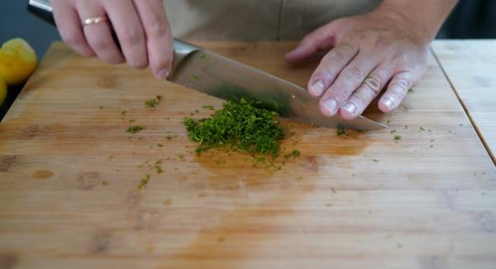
> Ignoring perspective, which is bigger, the pile of chopped dill or the stainless steel knife blade at pixel [255, 88]? Answer in JSON.
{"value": "stainless steel knife blade"}
> Along the viewing direction, how far away is the stainless steel knife blade at pixel [255, 88] in inches? Answer in JSON.
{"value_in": 24}
